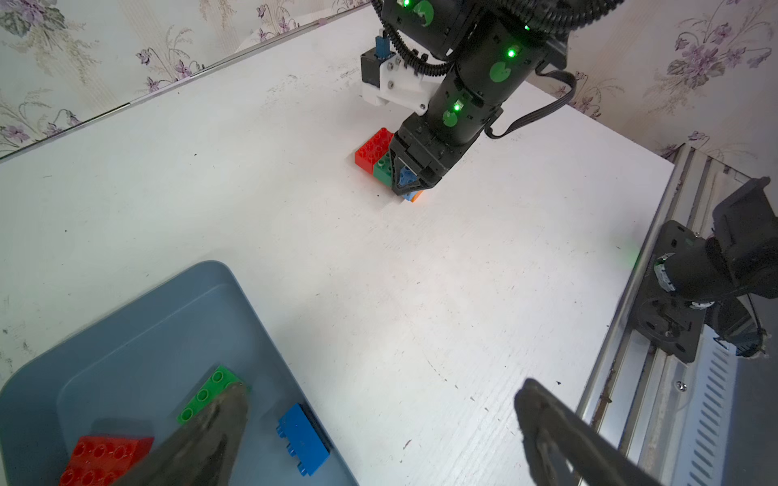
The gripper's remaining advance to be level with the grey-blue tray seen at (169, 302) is 162 millimeters.
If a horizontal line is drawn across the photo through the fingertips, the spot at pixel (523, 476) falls below it.
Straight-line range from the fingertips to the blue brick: 178 millimeters.
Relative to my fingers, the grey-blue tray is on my left.
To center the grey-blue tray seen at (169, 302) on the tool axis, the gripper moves 223 millimeters to the left and 95 millimeters down.
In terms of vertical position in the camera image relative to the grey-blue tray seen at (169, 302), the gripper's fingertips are further down.
